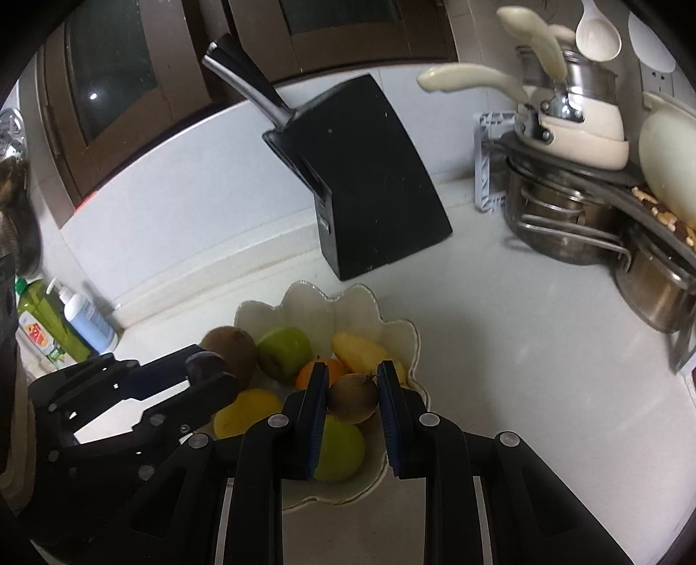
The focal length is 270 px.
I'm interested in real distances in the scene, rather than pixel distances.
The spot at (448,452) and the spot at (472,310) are 22.4 centimetres apart.
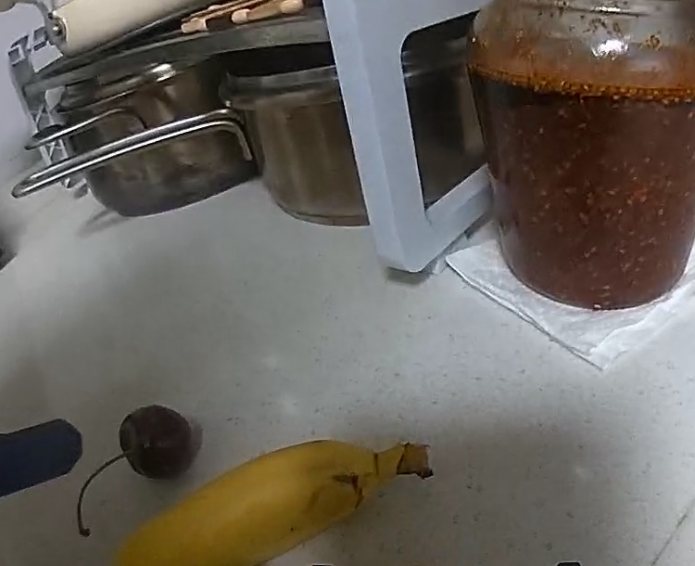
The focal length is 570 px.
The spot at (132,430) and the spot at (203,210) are 21.9 centimetres apart.
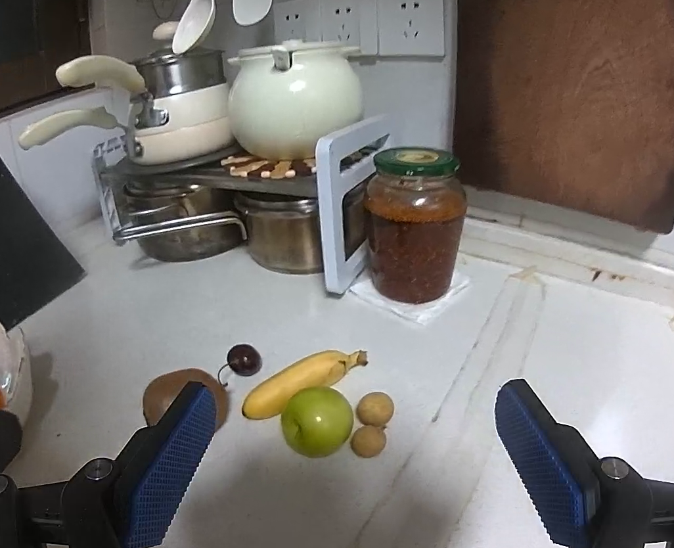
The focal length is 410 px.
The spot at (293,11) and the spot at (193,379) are 48.8 centimetres apart.
